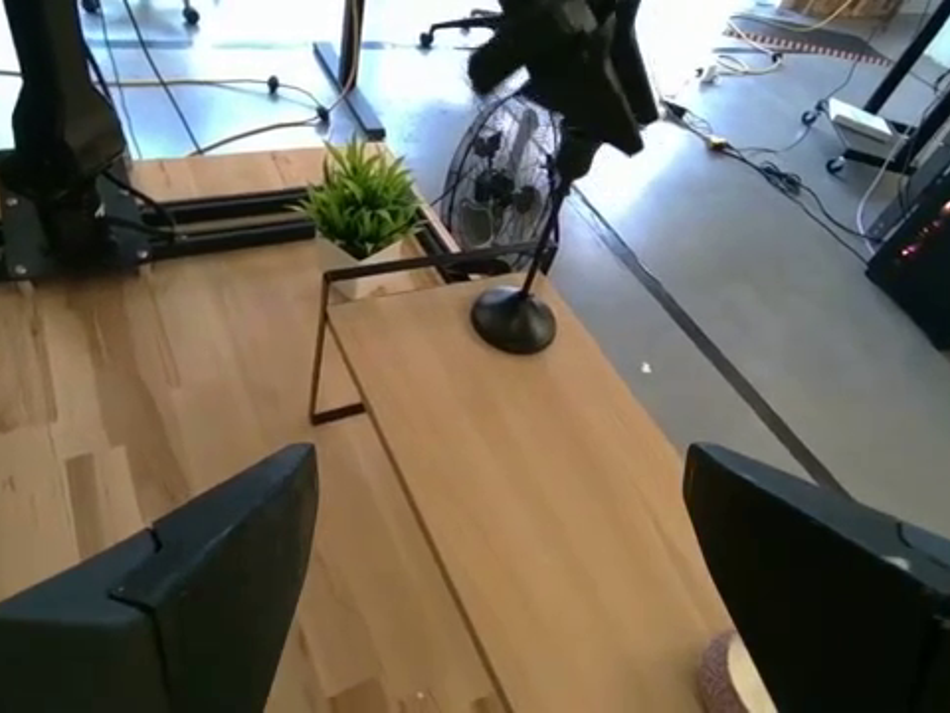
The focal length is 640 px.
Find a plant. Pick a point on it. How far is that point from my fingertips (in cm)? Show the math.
Where the fingertips would meet: pixel (515, 466), depth ≈ 10.9 cm
Plant: pixel (359, 208), depth ≈ 61.6 cm
Ahead = object depth - fingertip depth = 61.6 - 10.9 = 50.7 cm
Right of the fingertips ≈ -10.1 cm
Down from the fingertips ≈ -16.0 cm
Straight-line distance = √(ahead² + right² + down²) = √(50.7² + (-10.1)² + (-16.0)²) = 54.1 cm
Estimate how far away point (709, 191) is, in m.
2.845
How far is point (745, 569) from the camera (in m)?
0.089
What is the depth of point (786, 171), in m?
3.126
